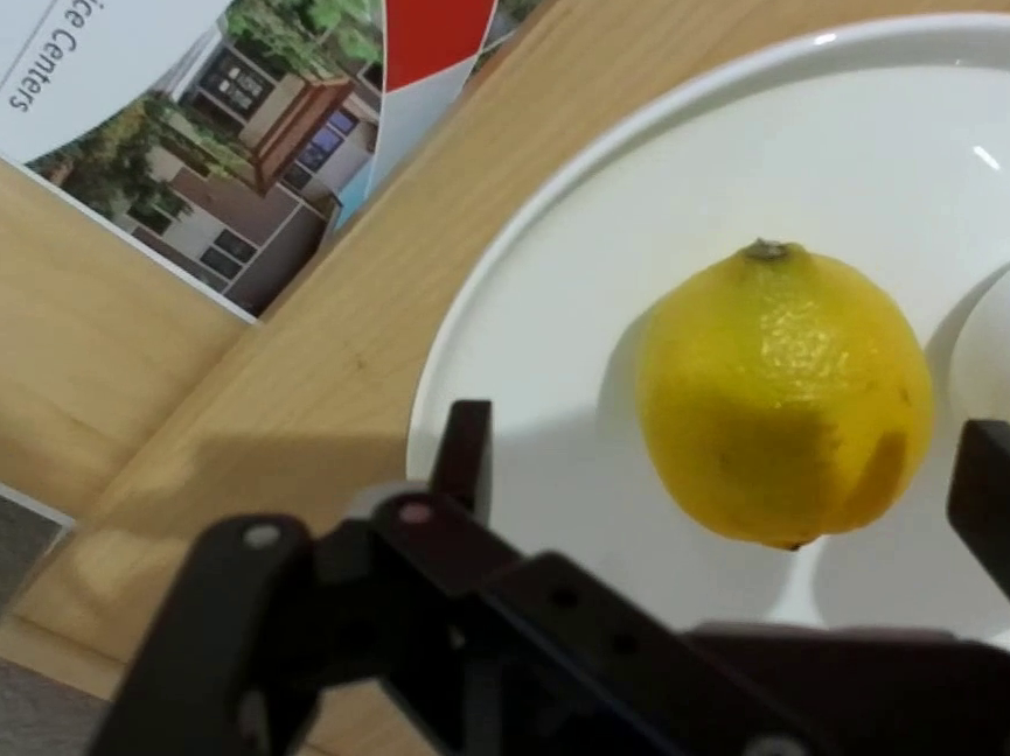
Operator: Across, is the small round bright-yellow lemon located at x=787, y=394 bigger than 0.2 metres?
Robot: No
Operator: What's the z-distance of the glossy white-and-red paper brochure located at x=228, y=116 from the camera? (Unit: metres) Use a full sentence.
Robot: The glossy white-and-red paper brochure located at x=228, y=116 is at a depth of 0.238 metres.
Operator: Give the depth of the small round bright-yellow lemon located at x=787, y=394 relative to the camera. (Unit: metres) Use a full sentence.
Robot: Along the camera's viewing axis, the small round bright-yellow lemon located at x=787, y=394 is 0.185 metres out.
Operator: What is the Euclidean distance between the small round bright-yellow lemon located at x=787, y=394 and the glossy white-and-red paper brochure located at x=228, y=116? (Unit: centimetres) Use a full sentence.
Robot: A straight line from the small round bright-yellow lemon located at x=787, y=394 to the glossy white-and-red paper brochure located at x=228, y=116 would be 16.9 centimetres long.
